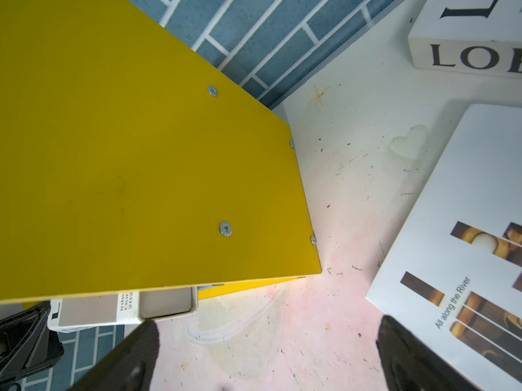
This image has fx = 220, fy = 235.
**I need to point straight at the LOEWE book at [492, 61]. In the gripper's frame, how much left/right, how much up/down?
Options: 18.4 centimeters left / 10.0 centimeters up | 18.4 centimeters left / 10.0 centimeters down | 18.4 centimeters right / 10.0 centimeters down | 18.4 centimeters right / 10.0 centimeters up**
18.4 centimeters right / 10.0 centimeters up

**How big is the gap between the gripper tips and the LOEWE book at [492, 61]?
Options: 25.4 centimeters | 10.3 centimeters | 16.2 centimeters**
25.4 centimeters

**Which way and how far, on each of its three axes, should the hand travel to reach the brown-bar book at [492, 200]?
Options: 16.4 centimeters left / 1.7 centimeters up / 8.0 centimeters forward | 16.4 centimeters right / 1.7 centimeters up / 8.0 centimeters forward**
16.4 centimeters right / 1.7 centimeters up / 8.0 centimeters forward

